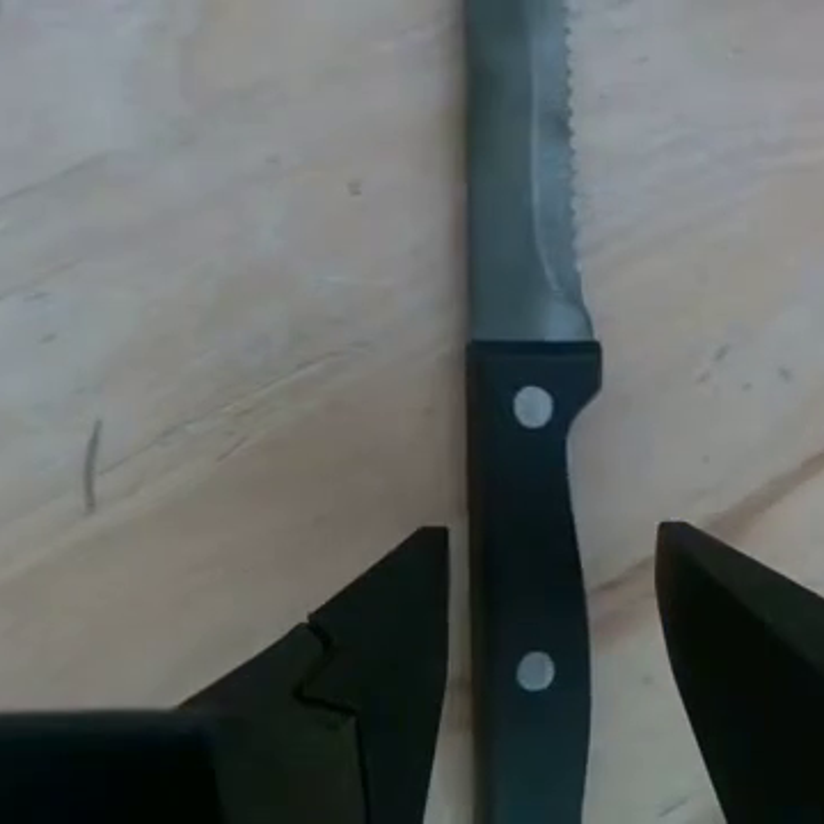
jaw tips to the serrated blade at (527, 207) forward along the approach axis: 2.0 cm.
